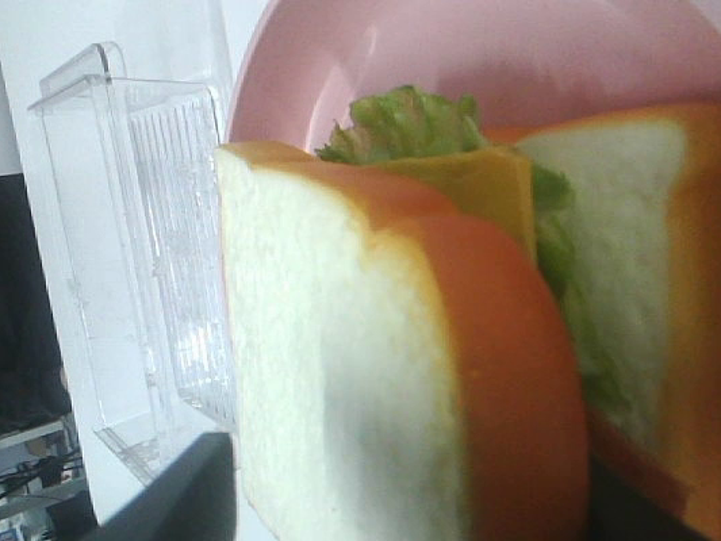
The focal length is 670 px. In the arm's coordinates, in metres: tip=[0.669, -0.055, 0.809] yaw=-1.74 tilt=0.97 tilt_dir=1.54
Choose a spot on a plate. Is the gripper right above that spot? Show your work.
Plate: at (544, 61)
Going straight down, the gripper lands at: (366, 476)
Gap right in the image ≈ -0.025 m (measured in the arm's xy plane; from this camera angle, the point appears right of the landing spot)
Gap up in the image ≈ 0.063 m
Image right, in the arm's axes = (cos(yaw), sin(yaw)) = (cos(-1.74), sin(-1.74)) = (-0.168, -0.986)
Image up, in the arm's axes = (-sin(yaw), cos(yaw)) = (0.986, -0.168)
Move = gap right × image right + gap up × image up = -0.025 × (-0.168, -0.986) + 0.063 × (0.986, -0.168) = (0.066, 0.014) m
Target = tip + move = (0.669, -0.055) + (0.066, 0.014) = (0.735, -0.041) m
Distance to move = √(0.066² + 0.014²) = 0.067 m
Lined up (within 0.02 m)? 0.067 ≥ 0.02, so no
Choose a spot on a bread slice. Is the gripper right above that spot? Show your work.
Bread slice: at (411, 413)
Going straight down, the gripper lands at: (366, 476)
Gap right in the image ≈ 0.019 m
Gap up in the image ≈ 0.028 m
Image right, in the arm's axes = (cos(yaw), sin(yaw)) = (cos(-1.74), sin(-1.74)) = (-0.168, -0.986)
Image up, in the arm's axes = (-sin(yaw), cos(yaw)) = (0.986, -0.168)
Move = gap right × image right + gap up × image up = 0.019 × (-0.168, -0.986) + 0.028 × (0.986, -0.168) = (0.024, -0.023) m
Target = tip + move = (0.669, -0.055) + (0.024, -0.023) = (0.693, -0.078) m
Distance to move = √(0.024² + (-0.023)²) = 0.033 m
Lined up (within 0.02 m)? 0.033 ≥ 0.02, so no
